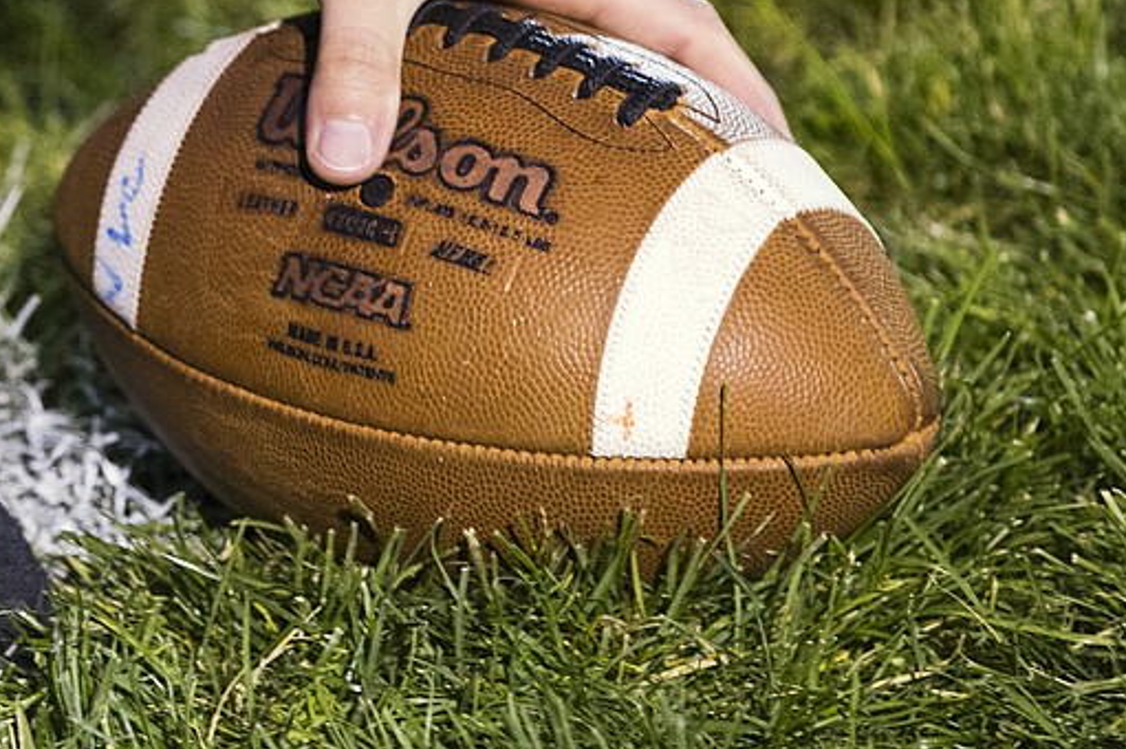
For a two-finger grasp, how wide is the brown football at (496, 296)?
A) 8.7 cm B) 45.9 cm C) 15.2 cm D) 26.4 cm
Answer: C
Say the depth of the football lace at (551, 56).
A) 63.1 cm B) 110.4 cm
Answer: B
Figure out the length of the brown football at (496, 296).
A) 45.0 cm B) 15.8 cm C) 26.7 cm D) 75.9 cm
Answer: C
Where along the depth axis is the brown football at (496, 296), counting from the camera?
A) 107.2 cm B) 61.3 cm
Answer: A
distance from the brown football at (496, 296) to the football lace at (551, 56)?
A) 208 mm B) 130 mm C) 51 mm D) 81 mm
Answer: D
